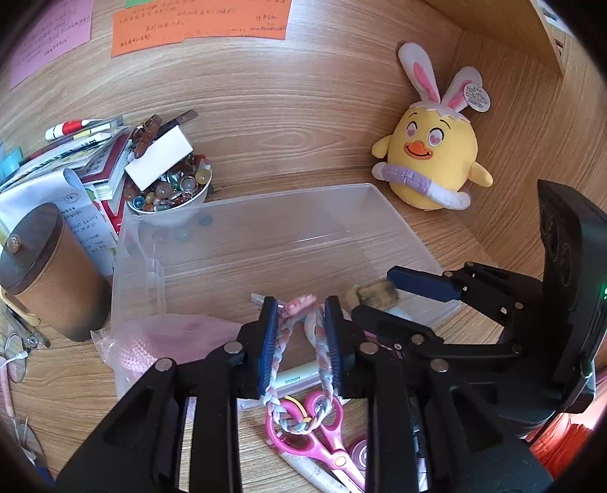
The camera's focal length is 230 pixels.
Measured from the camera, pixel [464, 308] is 0.248 meters away.
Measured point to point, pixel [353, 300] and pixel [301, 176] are 0.265 meters apart.
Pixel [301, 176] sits 0.369 meters from the camera.
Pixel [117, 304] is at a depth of 0.112 meters.
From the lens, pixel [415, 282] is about 0.159 meters away.
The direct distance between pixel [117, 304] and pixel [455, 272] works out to 0.238 meters.
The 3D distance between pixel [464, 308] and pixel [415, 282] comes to 0.166 meters.
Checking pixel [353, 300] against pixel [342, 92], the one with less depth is pixel [353, 300].
